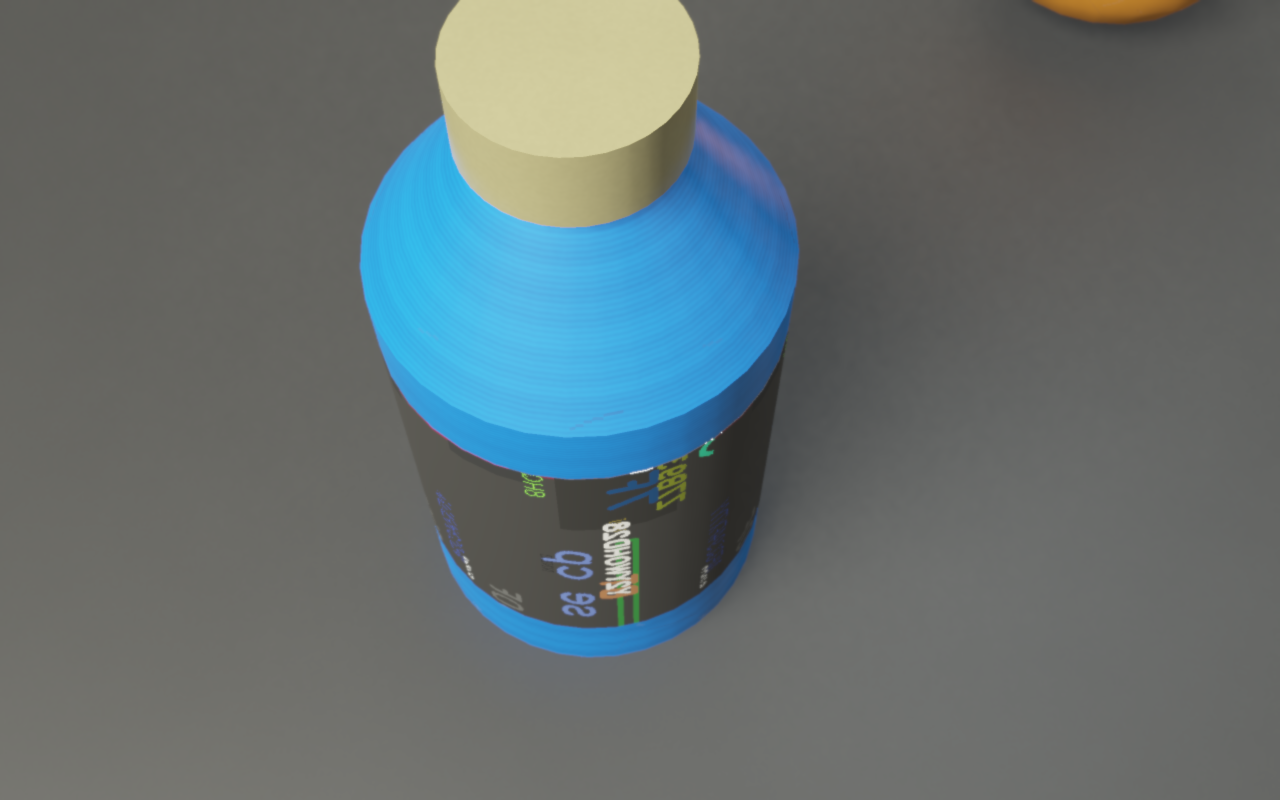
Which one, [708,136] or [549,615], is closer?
[708,136]

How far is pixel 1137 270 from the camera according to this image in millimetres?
298

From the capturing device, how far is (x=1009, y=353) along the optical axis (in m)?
0.29

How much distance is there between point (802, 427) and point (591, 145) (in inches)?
5.19

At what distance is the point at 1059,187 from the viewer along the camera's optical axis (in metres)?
0.31

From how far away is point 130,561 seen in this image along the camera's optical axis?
268 millimetres

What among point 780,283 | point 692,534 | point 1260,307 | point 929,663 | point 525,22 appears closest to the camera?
point 525,22

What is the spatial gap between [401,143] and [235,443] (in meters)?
0.08

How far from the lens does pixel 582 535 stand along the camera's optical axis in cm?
21.1

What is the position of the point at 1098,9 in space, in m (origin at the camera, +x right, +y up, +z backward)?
(0.097, 0.083, -0.307)

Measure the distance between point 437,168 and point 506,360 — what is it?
0.03 metres

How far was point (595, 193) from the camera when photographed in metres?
0.16

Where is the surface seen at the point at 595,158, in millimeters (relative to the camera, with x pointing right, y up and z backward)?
(-5, 26, -159)

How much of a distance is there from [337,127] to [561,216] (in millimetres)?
164

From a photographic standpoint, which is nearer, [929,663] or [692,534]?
[692,534]

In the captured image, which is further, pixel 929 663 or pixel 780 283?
pixel 929 663

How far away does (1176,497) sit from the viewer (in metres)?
0.27

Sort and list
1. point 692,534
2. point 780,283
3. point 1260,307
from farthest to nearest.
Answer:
point 1260,307, point 692,534, point 780,283

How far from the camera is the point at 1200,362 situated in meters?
0.29

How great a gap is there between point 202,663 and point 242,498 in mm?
32

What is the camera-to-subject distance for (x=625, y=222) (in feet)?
0.56

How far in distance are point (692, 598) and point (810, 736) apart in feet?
0.10

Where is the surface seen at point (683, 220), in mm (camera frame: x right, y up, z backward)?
(5, 22, -177)
